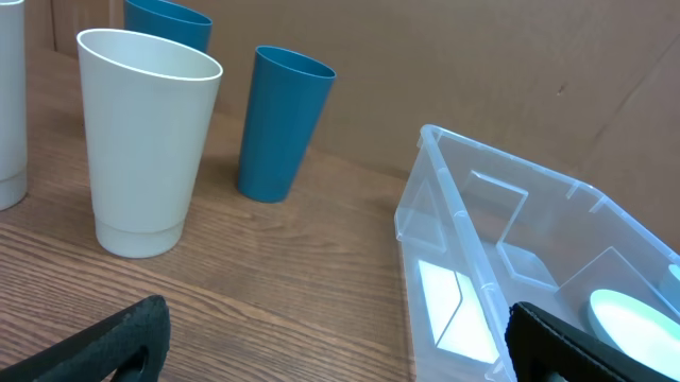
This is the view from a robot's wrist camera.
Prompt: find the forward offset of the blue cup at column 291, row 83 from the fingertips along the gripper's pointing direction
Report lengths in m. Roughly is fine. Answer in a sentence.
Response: The fingertips would draw even with the blue cup at column 291, row 83 after a forward move of 0.28 metres.

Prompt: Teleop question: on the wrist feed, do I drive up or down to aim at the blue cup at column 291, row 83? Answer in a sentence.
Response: For the fingers to point right at the blue cup at column 291, row 83, the wrist-cam view says move up.

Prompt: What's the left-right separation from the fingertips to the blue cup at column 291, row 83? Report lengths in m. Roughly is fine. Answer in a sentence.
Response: The horizontal offset in the image from the tool tip to the blue cup at column 291, row 83 is 0.05 metres left.

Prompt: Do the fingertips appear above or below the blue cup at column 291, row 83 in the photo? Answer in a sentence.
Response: The fingertips appear below the blue cup at column 291, row 83 in the photo.

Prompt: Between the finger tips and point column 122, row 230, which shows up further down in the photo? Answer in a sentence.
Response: The finger tips are further down in the photo.

